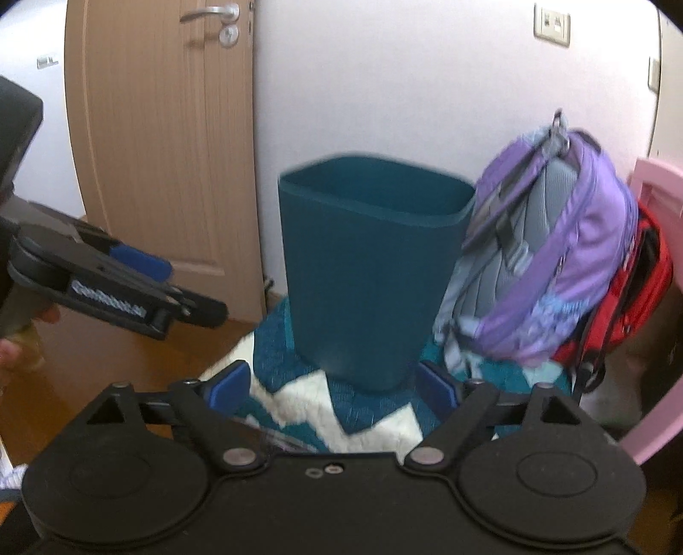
Input: From the camera's point of view, how much farther is the surface at column 281, row 262 than the surface at column 364, row 492?
A. 182 inches
B. 38 inches
C. 108 inches
D. 64 inches
Output: B
Input: How far back from the lens is the surface at column 456, row 148?
A. 38 inches
B. 24 inches
C. 10 inches
D. 15 inches
Output: B
Input: Does the surface at column 536, row 287 or the surface at column 408, row 138 sit farther from the camera?
A. the surface at column 408, row 138
B. the surface at column 536, row 287
Output: A
Input: Please report the distance between the lens and the surface at column 559, row 158.
A. 9 inches
B. 14 inches
Output: B
Input: Let me know the depth of the surface at column 501, row 293.
A. 17 inches
B. 8 inches
Output: A
Input: Estimate the real-world distance between the surface at column 501, row 293 and the surface at column 456, row 148.
A. 14 inches
B. 9 inches
Output: A
